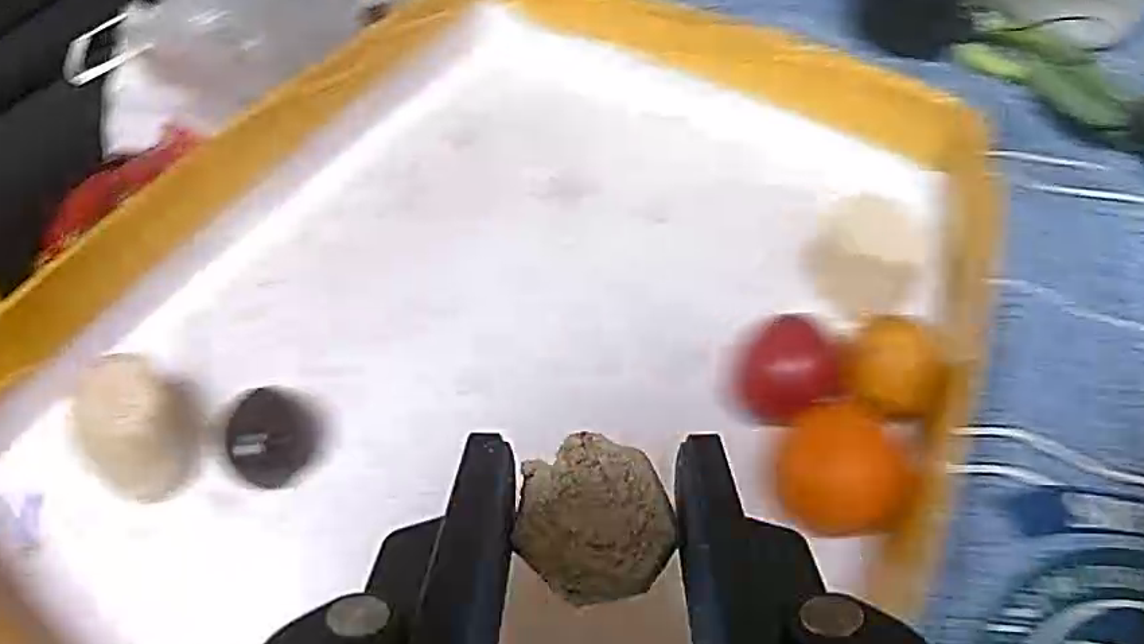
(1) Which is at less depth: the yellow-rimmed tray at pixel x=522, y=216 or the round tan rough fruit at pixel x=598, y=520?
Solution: the round tan rough fruit
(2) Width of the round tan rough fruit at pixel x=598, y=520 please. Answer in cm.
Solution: about 2.1 cm
